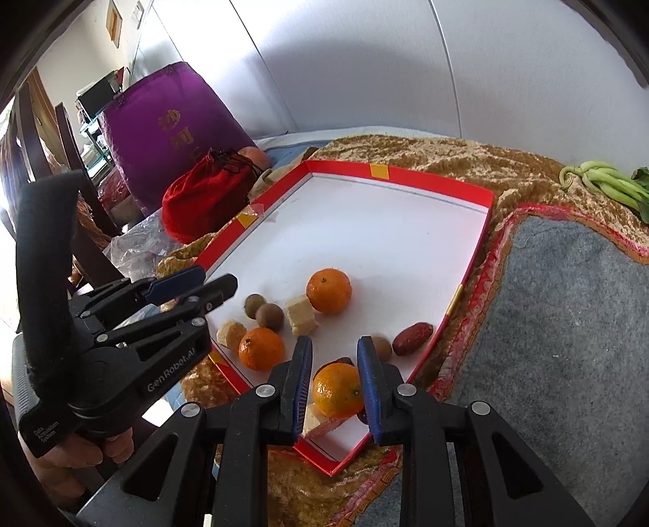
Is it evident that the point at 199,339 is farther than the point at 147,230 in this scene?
No

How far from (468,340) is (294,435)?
0.432 ft

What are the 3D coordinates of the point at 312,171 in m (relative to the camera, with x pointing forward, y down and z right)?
(0.341, -0.156, -0.027)

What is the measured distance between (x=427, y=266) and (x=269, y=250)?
0.552 ft

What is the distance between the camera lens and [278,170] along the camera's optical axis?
14.07 inches

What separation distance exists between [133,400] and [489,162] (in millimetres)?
374

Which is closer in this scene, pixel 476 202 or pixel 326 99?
pixel 476 202

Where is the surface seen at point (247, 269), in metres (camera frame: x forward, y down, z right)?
(0.267, -0.009, -0.093)

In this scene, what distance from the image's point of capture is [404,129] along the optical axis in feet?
1.14

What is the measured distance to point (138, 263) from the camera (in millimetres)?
362

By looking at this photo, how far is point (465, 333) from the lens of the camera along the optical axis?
0.489 feet

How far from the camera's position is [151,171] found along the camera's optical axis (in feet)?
1.16

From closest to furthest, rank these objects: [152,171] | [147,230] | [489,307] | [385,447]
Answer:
[385,447] < [489,307] < [152,171] < [147,230]

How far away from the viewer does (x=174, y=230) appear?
1.051 ft

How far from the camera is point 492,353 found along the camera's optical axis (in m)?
0.14

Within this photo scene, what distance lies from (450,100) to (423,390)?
14.83 inches

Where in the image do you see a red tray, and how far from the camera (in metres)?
(446,185), 0.221 metres

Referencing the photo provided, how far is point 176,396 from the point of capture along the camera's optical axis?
19.7cm

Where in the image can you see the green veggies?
(609, 187)
